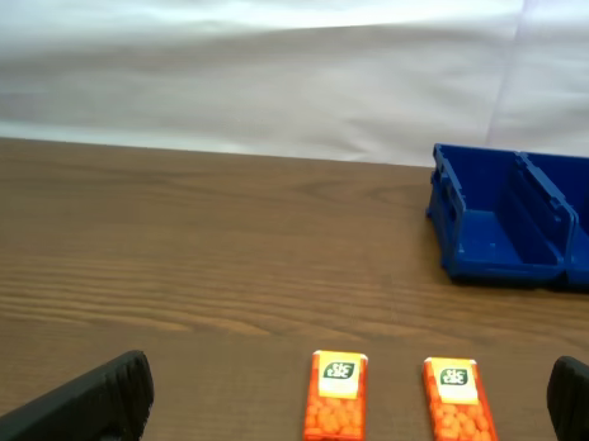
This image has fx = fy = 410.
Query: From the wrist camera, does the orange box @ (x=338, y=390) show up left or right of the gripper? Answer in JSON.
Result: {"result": "left"}
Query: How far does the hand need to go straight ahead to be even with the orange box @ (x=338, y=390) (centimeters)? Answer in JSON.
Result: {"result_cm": 12.1}
